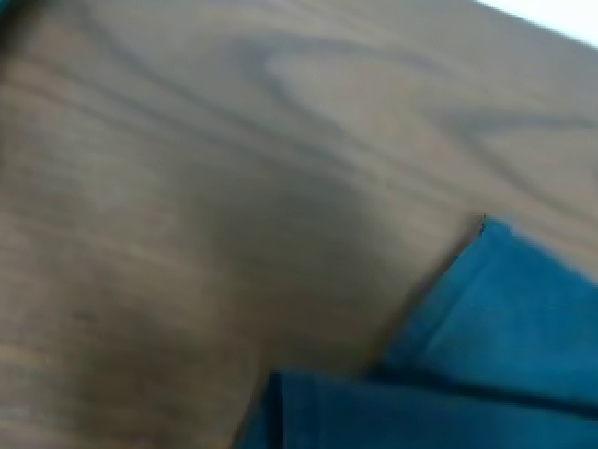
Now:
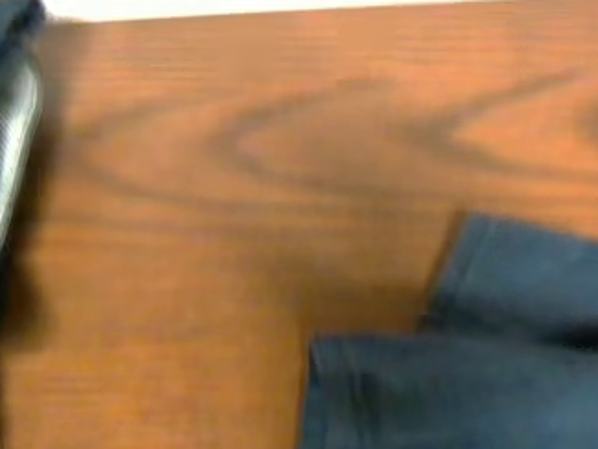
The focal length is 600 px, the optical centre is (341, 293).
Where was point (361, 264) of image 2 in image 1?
[367, 229]
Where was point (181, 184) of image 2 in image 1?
[193, 78]
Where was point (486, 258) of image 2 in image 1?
[492, 267]
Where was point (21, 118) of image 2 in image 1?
out of view
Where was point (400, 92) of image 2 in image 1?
[443, 78]
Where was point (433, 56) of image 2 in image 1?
[481, 57]
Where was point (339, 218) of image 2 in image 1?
[355, 175]
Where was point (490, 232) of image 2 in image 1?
[500, 243]
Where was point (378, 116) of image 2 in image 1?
[417, 92]
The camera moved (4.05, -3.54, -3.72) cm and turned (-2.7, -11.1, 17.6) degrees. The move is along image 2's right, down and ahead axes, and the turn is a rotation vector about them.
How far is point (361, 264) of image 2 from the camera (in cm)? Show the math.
Same point in image 1: (367, 229)
Lens distortion: small
Corrected for the turn = (367, 229) rotated by (2.7, 11.1, -17.6) degrees = (459, 176)
Shift in x = 459 - 361 = 98 px
Pixels from centre = 459 - 341 = 118 px
Depth = (focal length · move right - pixels from centre · move ahead) / shift = (600 · 4.05 - 118 · (-3.72)) / 98 = (2430 - (-438.96)) / 98 = 2868.96 / 98 = 29.3 cm
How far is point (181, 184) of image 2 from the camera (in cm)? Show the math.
Same point in image 1: (193, 78)
Lens distortion: small
Corrected for the turn = (193, 78) rotated by (2.7, 11.1, -17.6) degrees = (249, 91)
Shift in y = 91 - 184 = -93 px
Pixels from centre = 91 - 293 = -202 px
Depth = (focal length · move down - pixels from centre · move ahead) / shift = (600 · (-3.54) - (-202) · (-3.72)) / (-93) = (-2124 - 751.44) / (-93) = -2875.44 / (-93) = 30.9 cm
